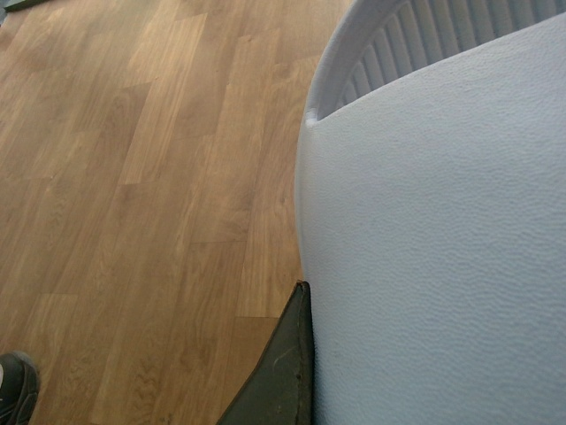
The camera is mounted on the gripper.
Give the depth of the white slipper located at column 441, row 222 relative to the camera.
Maybe 6 centimeters.
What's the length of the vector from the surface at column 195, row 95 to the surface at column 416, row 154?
78 centimeters or so.
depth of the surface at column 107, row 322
It's roughly 58 centimeters from the lens.
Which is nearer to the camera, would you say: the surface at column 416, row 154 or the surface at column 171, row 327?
The closer one is the surface at column 416, row 154.
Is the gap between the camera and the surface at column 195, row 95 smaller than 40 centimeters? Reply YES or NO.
NO
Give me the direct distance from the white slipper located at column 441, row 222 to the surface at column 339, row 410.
It's about 4 centimeters.
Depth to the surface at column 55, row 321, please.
Close to 62 centimeters.
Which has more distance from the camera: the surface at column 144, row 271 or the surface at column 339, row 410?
The more distant is the surface at column 144, row 271.
